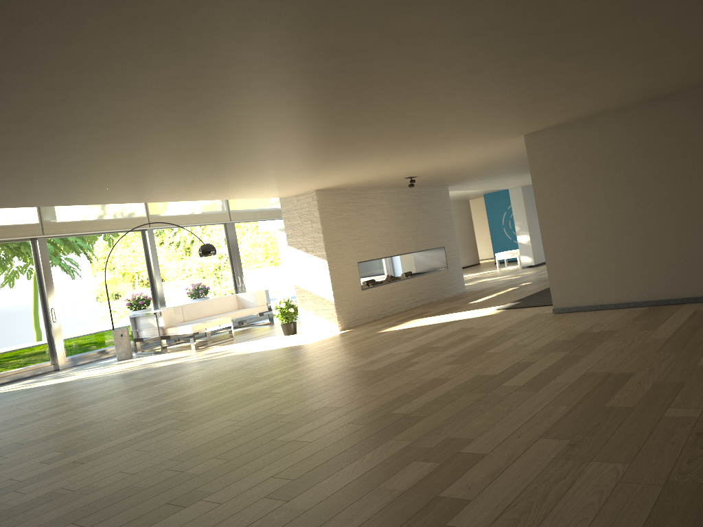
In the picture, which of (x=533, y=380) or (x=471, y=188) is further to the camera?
(x=471, y=188)

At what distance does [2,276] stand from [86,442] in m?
5.91

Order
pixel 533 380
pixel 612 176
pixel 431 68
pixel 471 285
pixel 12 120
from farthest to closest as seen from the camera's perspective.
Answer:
pixel 471 285, pixel 612 176, pixel 533 380, pixel 431 68, pixel 12 120

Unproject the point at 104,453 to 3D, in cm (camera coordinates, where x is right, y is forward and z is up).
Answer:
(-158, 388, -126)

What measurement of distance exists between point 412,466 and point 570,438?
0.72 m

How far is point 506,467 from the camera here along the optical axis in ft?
8.25

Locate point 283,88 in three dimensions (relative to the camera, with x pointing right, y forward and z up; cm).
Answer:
(-38, 337, 93)

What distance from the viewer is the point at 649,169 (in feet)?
19.1

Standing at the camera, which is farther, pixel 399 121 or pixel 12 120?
pixel 399 121

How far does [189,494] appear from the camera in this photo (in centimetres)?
284

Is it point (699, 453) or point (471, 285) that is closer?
point (699, 453)

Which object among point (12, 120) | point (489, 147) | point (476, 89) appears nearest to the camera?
point (12, 120)

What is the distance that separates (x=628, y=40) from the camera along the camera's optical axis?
360cm

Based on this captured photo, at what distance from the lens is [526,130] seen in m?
6.30

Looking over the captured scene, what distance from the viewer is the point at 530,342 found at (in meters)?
5.14

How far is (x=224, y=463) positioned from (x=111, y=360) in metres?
7.10

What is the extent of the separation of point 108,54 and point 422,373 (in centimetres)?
315

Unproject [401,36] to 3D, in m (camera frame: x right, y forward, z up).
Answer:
(0.24, 2.87, 1.03)

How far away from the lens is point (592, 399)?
10.7 ft

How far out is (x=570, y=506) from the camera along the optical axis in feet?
6.81

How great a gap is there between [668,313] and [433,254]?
5.72 m

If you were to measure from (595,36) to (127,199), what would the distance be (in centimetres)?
475

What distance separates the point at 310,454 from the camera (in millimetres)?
3133
